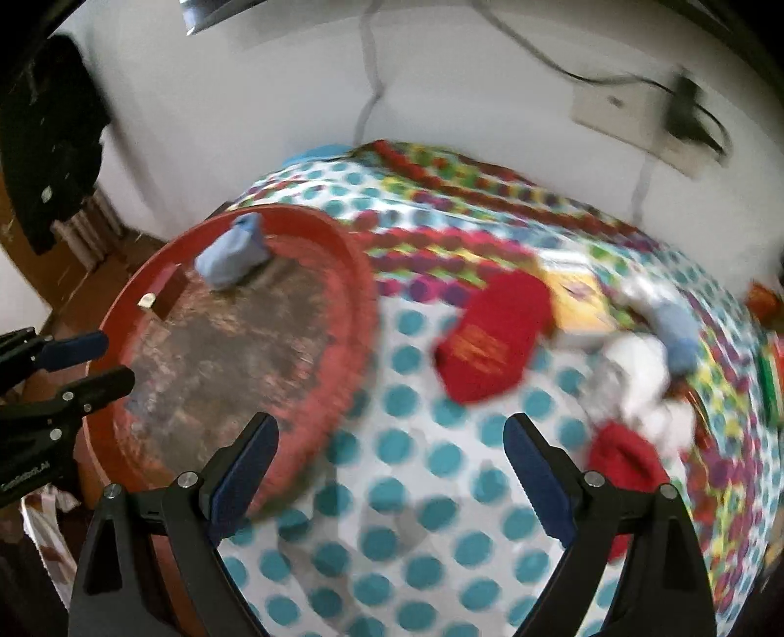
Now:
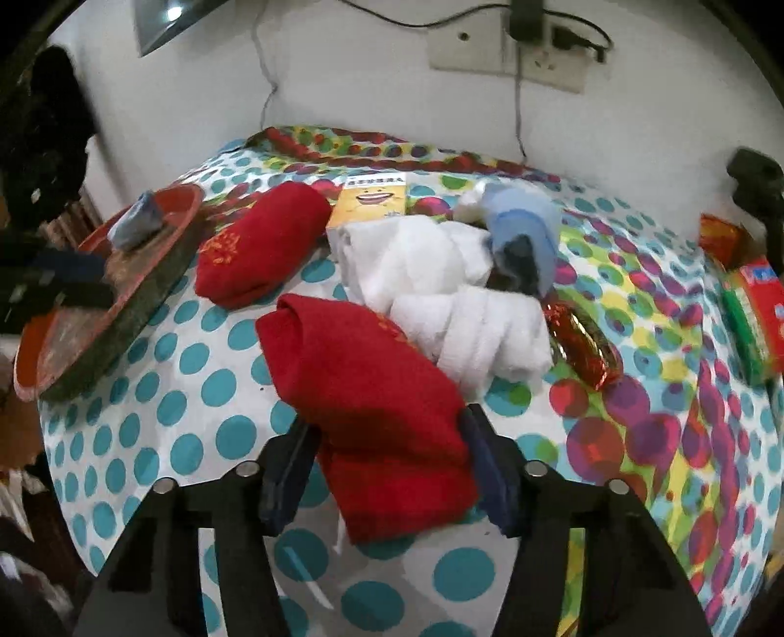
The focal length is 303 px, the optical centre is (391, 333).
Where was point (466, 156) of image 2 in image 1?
[591, 211]
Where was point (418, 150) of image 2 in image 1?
[550, 199]
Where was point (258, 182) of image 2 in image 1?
[395, 214]
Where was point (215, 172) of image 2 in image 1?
[322, 189]
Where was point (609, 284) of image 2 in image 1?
[701, 360]
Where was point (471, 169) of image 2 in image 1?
[598, 228]
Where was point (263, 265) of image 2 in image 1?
[519, 369]
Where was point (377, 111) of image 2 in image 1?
[507, 147]
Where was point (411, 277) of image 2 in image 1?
[645, 397]
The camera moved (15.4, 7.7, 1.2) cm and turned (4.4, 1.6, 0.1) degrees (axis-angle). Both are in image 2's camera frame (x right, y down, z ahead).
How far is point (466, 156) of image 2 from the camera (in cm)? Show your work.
Match in image 1: (591, 211)
Lens distortion: too large to triangulate
Estimated depth: about 30.1 cm
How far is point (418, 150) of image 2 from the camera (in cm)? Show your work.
Match in image 1: (550, 199)
Lens distortion: too large to triangulate
Estimated depth: about 31.5 cm
